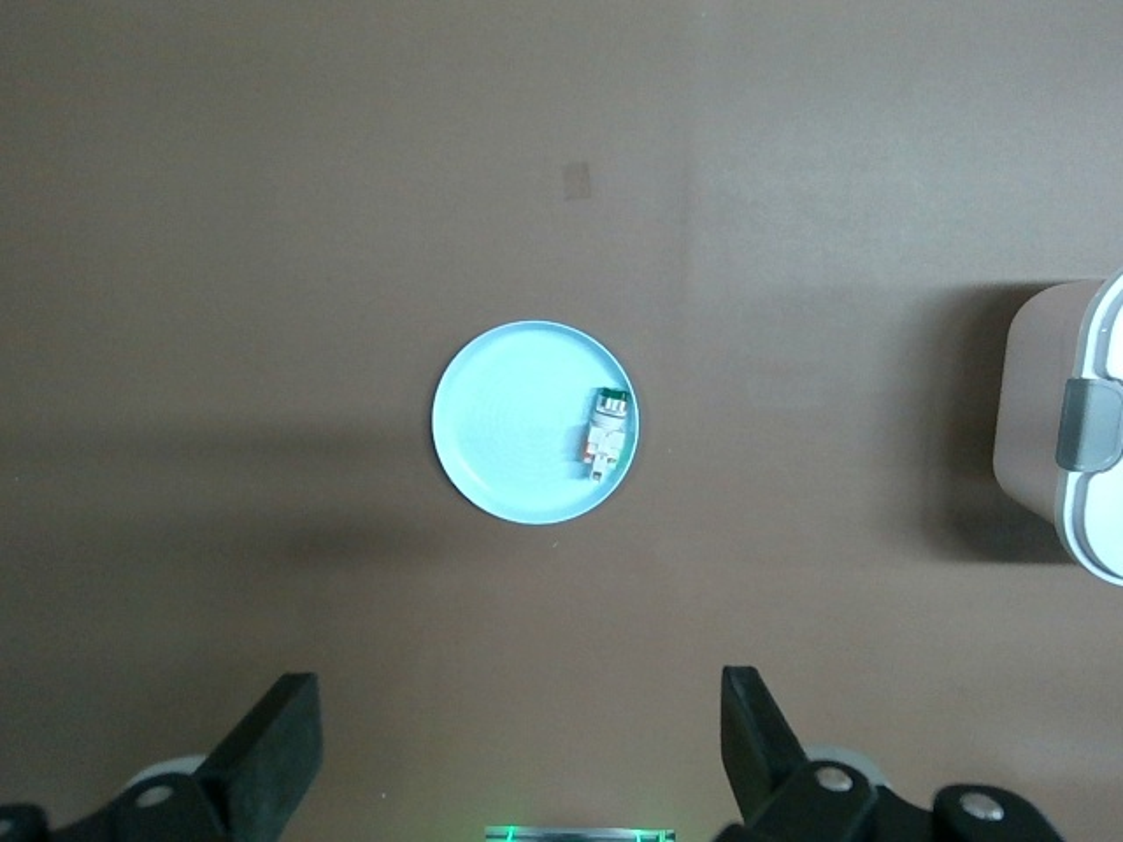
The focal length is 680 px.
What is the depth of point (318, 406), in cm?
63.1
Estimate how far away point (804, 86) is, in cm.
56.8
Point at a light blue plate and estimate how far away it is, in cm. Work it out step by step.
Position in the image: (516, 393)
Edge pixels: (462, 349), (607, 494)
Apparent size = √((607 - 462)² + (494 - 349)²) = 205 px
True size ≈ 18.5 cm
Distance from the camera = focal length × true size / apparent size = 680 × 18.5 / 205 = 61.4 cm
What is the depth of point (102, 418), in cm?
63.9
